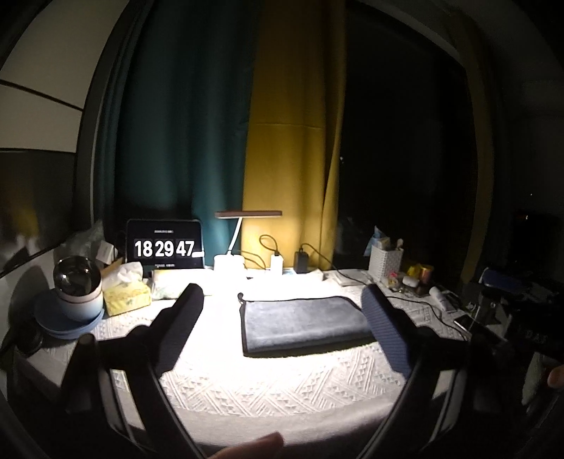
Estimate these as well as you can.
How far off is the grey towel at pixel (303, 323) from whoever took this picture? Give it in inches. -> 17.7 inches.
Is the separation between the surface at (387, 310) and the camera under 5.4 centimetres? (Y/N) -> N.
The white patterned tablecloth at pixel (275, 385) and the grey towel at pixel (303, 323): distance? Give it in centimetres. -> 18.4 centimetres.
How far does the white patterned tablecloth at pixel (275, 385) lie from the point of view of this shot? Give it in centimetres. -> 28.2 centimetres.
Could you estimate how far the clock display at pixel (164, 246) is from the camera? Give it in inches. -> 23.0 inches.
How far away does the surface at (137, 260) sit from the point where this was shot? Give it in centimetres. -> 52.8 centimetres.
